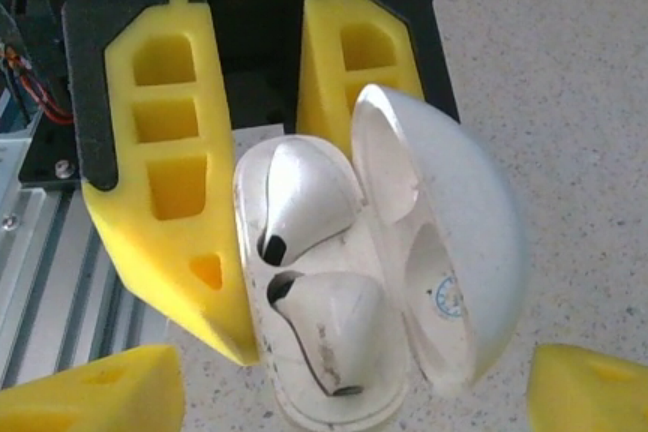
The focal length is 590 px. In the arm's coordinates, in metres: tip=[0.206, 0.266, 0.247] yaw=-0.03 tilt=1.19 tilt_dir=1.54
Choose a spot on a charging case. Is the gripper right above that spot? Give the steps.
Charging case: at (435, 233)
Going straight down, the gripper lands at: (354, 374)
Gap right in the picture ≈ 0.012 m
Gap up in the picture ≈ 0.010 m
Picture right, in the arm's axes = (cos(yaw), sin(yaw)) = (cos(-0.03), sin(-0.03)) = (1.000, -0.030)
Picture up, in the arm's axes = (-sin(yaw), cos(yaw)) = (0.030, 1.000)
Move = gap right × picture right + gap up × picture up = 0.012 × (1.000, -0.030) + 0.010 × (0.030, 1.000) = (0.012, 0.010) m
Target = tip + move = (0.206, 0.266) + (0.012, 0.010) = (0.218, 0.276) m
Length of the move = √(0.012² + 0.010²) = 0.016 m
Lined up (within 0.02 m)? 0.016 < 0.02, so yes
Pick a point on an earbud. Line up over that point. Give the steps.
Earbud: at (335, 311)
Going straight down, the gripper lands at: (354, 374)
Gap right in the picture ≈ -0.002 m
Gap up in the picture ≈ 0.002 m
Picture right, in the arm's axes = (cos(yaw), sin(yaw)) = (cos(-0.03), sin(-0.03)) = (1.000, -0.030)
Picture up, in the arm's axes = (-sin(yaw), cos(yaw)) = (0.030, 1.000)
Move = gap right × picture right + gap up × picture up = -0.002 × (1.000, -0.030) + 0.002 × (0.030, 1.000) = (-0.002, 0.002) m
Target = tip + move = (0.206, 0.266) + (-0.002, 0.002) = (0.204, 0.268) m
Length of the move = √((-0.002)² + 0.002²) = 0.003 m
Lined up already (within 0.02 m)? 0.003 < 0.02, so yes
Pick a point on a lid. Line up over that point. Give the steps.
Lid: at (438, 194)
Going straight down, the gripper lands at: (354, 374)
Gap right in the picture ≈ 0.012 m
Gap up in the picture ≈ 0.013 m
Picture right, in the arm's axes = (cos(yaw), sin(yaw)) = (cos(-0.03), sin(-0.03)) = (1.000, -0.030)
Picture up, in the arm's axes = (-sin(yaw), cos(yaw)) = (0.030, 1.000)
Move = gap right × picture right + gap up × picture up = 0.012 × (1.000, -0.030) + 0.013 × (0.030, 1.000) = (0.012, 0.013) m
Target = tip + move = (0.206, 0.266) + (0.012, 0.013) = (0.218, 0.279) m
Length of the move = √(0.012² + 0.013²) = 0.018 m
Lined up already (within 0.02 m)? 0.018 < 0.02, so yes
